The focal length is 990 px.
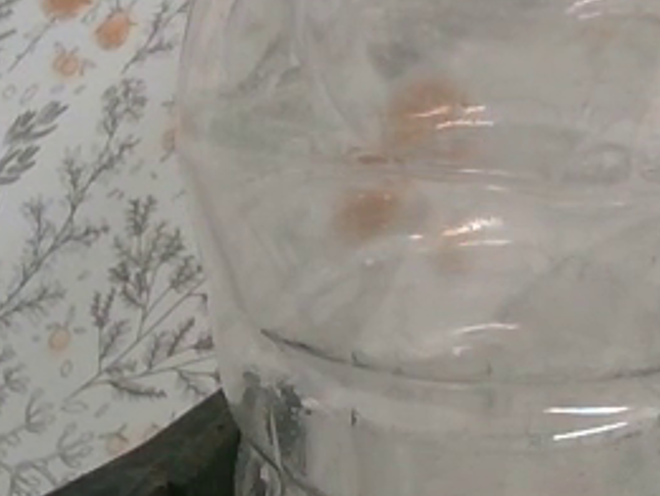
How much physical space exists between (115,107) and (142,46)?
0.031 meters

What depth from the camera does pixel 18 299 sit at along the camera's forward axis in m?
0.446

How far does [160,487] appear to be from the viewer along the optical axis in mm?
100

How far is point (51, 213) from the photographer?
1.491 ft

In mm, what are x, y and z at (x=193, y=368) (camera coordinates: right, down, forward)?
(-52, 48, 402)

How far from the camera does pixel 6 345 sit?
44.0 cm

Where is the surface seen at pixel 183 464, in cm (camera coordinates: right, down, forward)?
(-1.5, 2.3, 10.9)

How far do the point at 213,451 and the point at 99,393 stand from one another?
1.017 ft

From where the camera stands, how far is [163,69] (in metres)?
0.458

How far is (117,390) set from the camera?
0.412m

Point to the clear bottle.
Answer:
[507,241]

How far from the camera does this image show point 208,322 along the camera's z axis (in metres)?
0.407

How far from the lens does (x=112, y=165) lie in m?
0.451
